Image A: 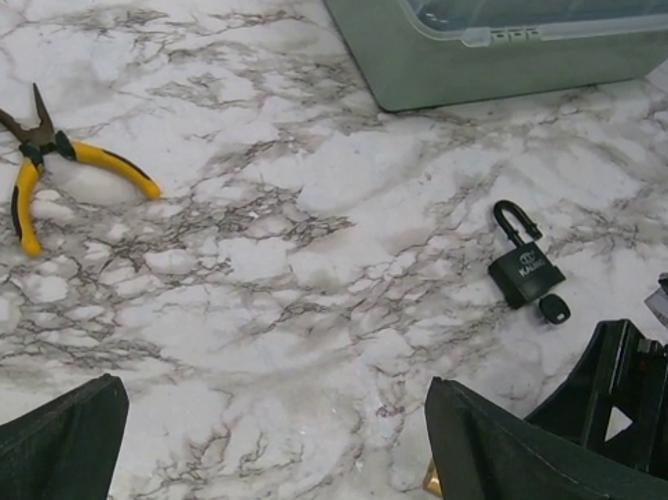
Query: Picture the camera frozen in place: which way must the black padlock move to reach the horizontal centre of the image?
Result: left
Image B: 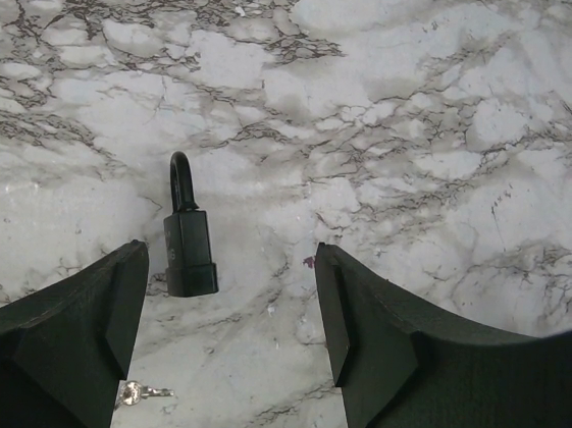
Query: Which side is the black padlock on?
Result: left
